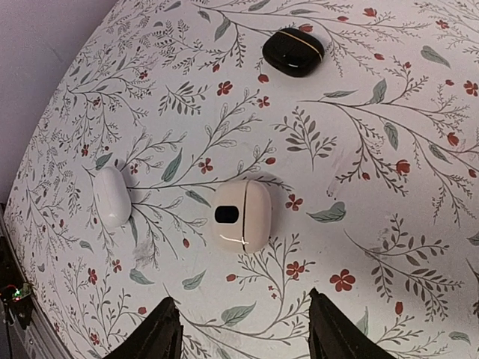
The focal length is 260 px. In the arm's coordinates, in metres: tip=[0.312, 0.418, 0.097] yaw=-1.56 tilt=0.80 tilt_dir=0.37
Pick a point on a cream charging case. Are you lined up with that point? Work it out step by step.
Cream charging case: pixel (242, 202)
Where the gripper would land, going straight down: (285, 283)
Offset right in the picture ~ -0.023 m
Offset up in the picture ~ 0.058 m
Picture right, in the arm's axes = (cos(yaw), sin(yaw)) = (cos(-1.56), sin(-1.56)) = (0.011, -1.000)
Picture up, in the arm's axes = (-sin(yaw), cos(yaw)) = (1.000, 0.011)
Move = offset right * picture right + offset up * picture up = -0.023 * (0.011, -1.000) + 0.058 * (1.000, 0.011) = (0.058, 0.024) m
Target = tip + move = (0.312, 0.418) + (0.058, 0.024) = (0.370, 0.442) m
Distance to move = sqrt(0.058**2 + 0.024**2) = 0.063 m
Lined up (within 0.02 m)? 0.063 >= 0.02, so no
